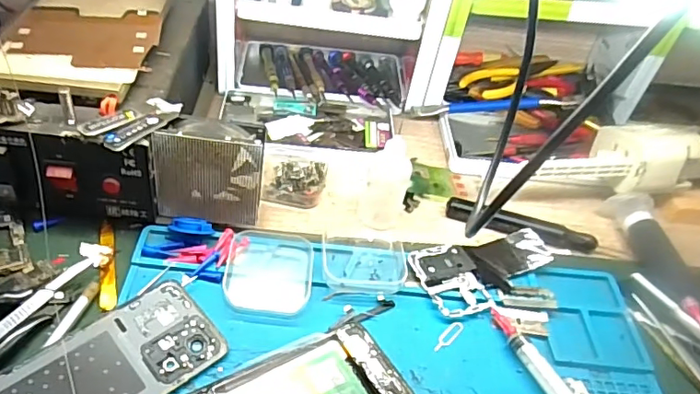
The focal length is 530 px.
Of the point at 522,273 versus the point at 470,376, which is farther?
the point at 522,273

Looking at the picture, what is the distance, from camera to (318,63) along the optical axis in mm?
626

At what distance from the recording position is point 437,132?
1.890ft

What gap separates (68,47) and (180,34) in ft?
0.333

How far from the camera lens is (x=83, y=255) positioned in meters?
0.383

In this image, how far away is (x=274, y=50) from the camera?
2.078 feet

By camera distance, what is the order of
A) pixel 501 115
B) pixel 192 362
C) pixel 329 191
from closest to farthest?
pixel 192 362, pixel 329 191, pixel 501 115

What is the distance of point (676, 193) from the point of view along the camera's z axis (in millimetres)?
527

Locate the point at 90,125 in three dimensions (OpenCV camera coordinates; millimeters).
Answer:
(-182, -50, 359)

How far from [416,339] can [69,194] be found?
28.1cm

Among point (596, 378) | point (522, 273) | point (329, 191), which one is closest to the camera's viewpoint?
point (596, 378)

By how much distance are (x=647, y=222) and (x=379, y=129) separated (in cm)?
25.3

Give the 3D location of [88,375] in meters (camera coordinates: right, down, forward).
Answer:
(-0.163, 0.111, 0.307)

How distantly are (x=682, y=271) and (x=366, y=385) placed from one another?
0.279m

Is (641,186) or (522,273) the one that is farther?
(641,186)

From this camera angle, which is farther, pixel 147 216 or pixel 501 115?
pixel 501 115

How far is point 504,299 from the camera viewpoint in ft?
1.354

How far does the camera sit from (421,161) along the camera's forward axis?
53.9 cm

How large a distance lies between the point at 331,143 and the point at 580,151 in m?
0.253

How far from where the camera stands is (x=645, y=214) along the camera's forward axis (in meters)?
0.494

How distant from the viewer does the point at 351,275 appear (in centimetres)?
40.4

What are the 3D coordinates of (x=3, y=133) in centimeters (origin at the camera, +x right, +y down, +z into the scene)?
(-24.2, -4.4, 34.9)

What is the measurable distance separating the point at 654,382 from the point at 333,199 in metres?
0.274
